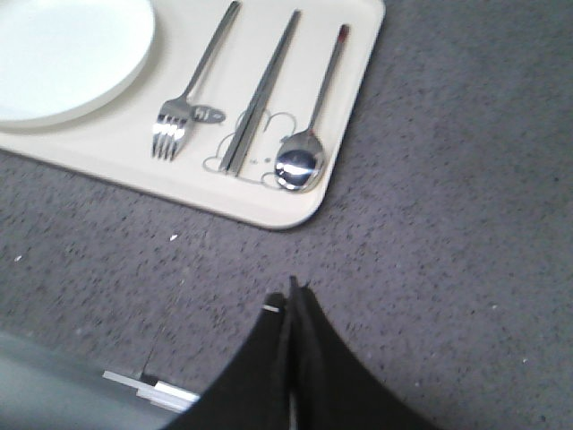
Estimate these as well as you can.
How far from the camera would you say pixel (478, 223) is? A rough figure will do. approx. 318 millimetres
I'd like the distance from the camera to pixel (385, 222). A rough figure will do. approx. 317 millimetres
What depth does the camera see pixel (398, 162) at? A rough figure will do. approx. 343 millimetres
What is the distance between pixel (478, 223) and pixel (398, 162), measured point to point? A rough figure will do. approx. 73 millimetres
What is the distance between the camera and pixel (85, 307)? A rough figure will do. approx. 283 millimetres
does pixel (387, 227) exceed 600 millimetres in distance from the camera no
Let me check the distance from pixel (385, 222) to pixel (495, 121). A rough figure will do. approx. 138 millimetres
